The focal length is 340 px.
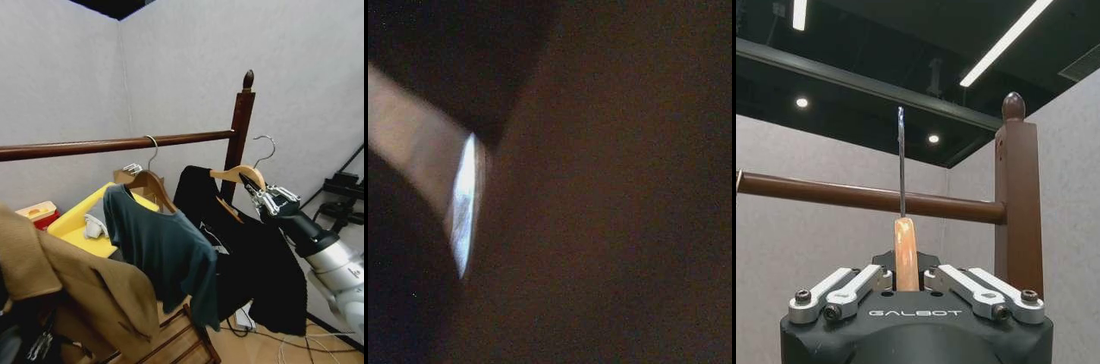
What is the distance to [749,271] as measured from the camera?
5.325 ft

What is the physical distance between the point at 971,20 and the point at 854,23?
1479 mm

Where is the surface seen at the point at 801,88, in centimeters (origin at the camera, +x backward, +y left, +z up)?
(-508.4, 180.1, 144.6)

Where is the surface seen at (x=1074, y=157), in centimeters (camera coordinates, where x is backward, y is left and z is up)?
(-131.3, -58.0, 9.1)

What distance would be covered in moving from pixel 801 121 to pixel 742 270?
13.958 ft

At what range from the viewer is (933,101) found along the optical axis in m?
4.087

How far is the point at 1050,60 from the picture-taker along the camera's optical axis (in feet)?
11.653

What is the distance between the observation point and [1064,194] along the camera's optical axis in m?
1.317

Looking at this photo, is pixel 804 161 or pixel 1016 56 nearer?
pixel 804 161

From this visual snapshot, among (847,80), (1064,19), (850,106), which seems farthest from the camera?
(850,106)

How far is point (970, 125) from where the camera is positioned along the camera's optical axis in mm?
5484

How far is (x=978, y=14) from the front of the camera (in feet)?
10.058

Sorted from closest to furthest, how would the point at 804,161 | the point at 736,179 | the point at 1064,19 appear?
the point at 736,179, the point at 804,161, the point at 1064,19

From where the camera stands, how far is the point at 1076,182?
127.7 cm

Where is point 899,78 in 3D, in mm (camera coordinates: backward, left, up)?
(-4737, 263, 1454)

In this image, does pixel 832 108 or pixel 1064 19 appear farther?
pixel 832 108

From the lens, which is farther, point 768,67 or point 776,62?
point 768,67

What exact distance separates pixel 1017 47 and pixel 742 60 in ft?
11.679

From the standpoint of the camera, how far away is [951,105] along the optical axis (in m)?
4.154

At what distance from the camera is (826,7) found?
366.8 cm

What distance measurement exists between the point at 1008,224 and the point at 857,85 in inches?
141.30

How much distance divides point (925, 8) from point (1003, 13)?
68.2cm

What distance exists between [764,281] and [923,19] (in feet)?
8.714
